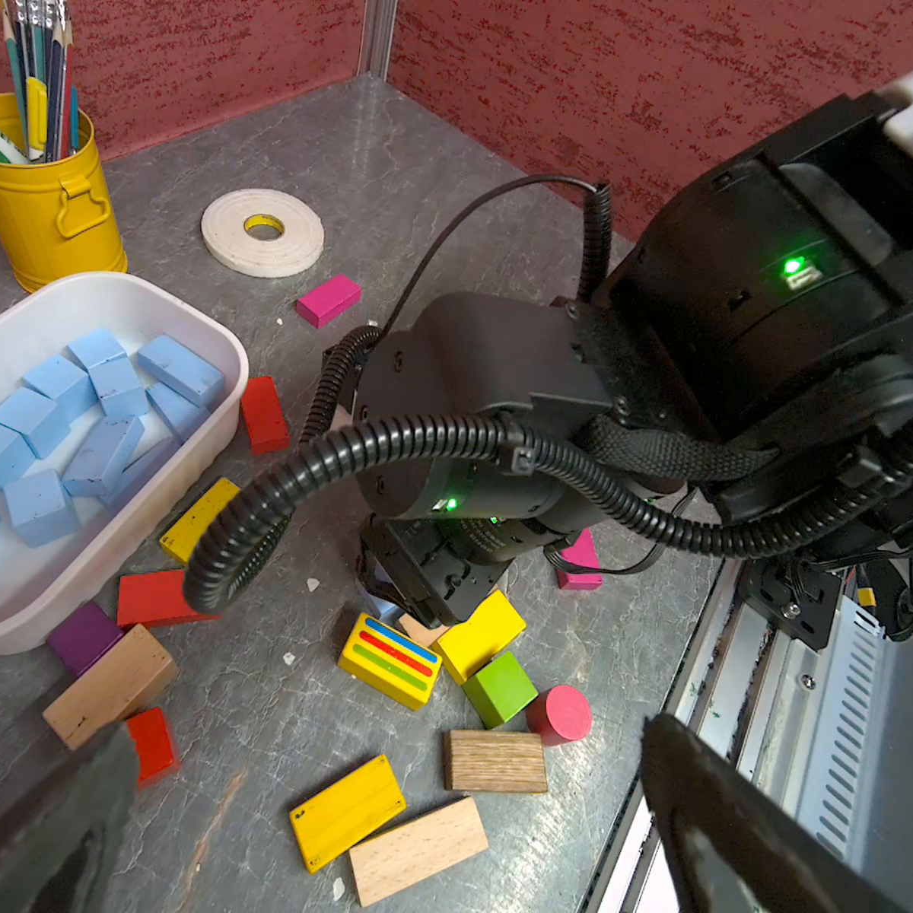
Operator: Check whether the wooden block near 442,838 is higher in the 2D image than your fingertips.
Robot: no
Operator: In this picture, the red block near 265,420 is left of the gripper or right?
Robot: left
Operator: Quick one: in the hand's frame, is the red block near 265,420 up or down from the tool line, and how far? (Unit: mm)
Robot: 74 mm down
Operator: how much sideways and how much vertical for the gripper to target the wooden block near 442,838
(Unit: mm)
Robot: 30 mm right / 217 mm down
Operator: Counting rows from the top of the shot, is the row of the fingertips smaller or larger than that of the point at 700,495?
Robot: larger
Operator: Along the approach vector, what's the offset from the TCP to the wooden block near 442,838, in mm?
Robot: around 99 mm
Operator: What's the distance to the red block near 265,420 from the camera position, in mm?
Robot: around 405 mm
